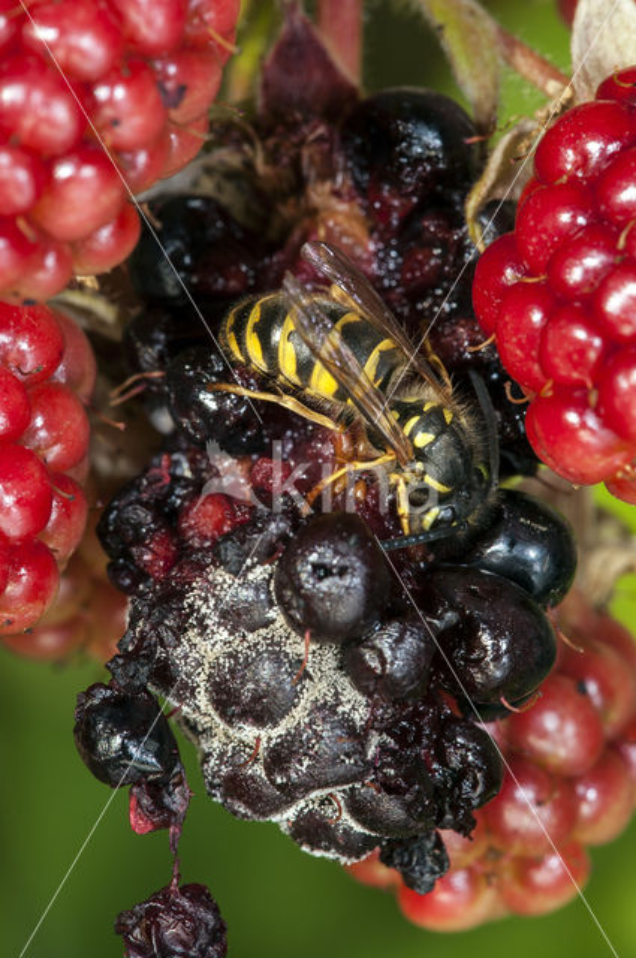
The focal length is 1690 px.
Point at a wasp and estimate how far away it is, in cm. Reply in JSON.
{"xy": [368, 391], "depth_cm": 5.8}
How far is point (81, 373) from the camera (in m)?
0.060
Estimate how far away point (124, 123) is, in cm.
5.0
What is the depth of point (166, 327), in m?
0.061
